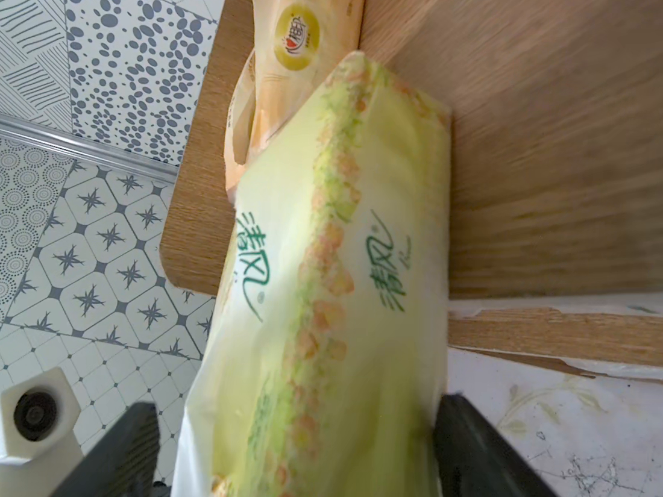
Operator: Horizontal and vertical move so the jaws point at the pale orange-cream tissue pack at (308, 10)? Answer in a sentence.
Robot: Move 0.7 cm right and 7.1 cm up to align with the pale orange-cream tissue pack at (308, 10).
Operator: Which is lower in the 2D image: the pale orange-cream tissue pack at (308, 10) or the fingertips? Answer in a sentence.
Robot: In the 2D image, the fingertips appear lower than the pale orange-cream tissue pack at (308, 10).
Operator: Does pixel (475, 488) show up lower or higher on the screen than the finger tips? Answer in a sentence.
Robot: Pixel (475, 488) is lower in the photo.
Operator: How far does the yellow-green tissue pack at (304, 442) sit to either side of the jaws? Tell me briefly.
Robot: 0.2 cm right.
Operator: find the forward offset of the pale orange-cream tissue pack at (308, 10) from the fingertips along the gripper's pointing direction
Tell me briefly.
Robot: 17.9 cm forward.
